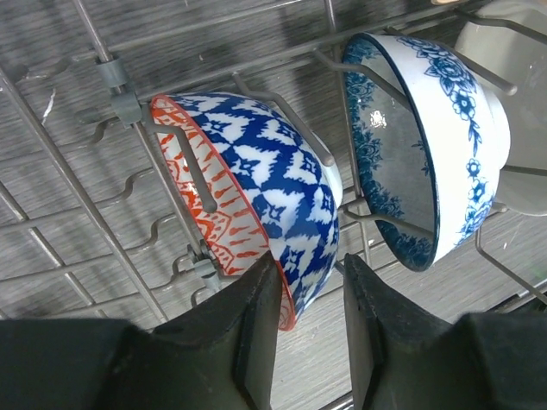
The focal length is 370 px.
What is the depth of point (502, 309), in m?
0.47
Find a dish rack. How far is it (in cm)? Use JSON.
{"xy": [108, 59], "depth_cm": 15.6}
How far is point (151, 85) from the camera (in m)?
0.20
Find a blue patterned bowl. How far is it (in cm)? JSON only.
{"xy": [430, 146], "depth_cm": 13.0}
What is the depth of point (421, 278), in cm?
38.0
